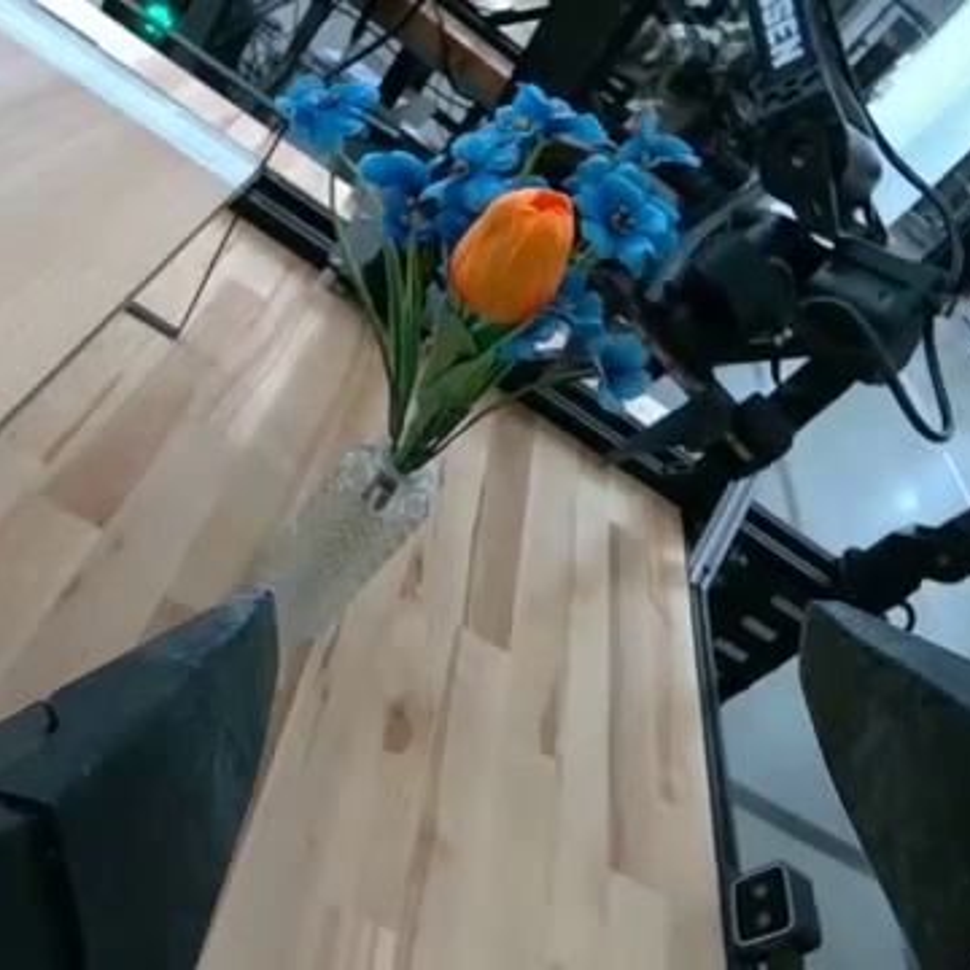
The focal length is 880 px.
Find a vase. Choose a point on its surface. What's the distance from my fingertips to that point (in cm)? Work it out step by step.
Where the fingertips would meet: at (554, 644), depth ≈ 11.0 cm
Vase: at (365, 513), depth ≈ 44.6 cm
Forward = object depth - fingertip depth = 44.6 - 11.0 = 33.6 cm
Right of the fingertips ≈ -6.6 cm
Down from the fingertips ≈ -0.8 cm
Distance = √(forward² + right² + down²) = √(33.6² + (-6.6)² + (-0.8)²) = 34.3 cm
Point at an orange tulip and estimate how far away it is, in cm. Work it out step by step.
Pixel: (513, 246)
Edges: (482, 317), (546, 189)
Size in the image = √((546 - 482)² + (317 - 189)²) = 143 px
Physical size ≈ 4.4 cm
Depth = focal length · physical size / size in the image = 880 · 4.4 / 143 = 27.1 cm
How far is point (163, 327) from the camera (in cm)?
61.1
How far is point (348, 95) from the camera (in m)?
0.322
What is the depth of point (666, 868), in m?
0.568
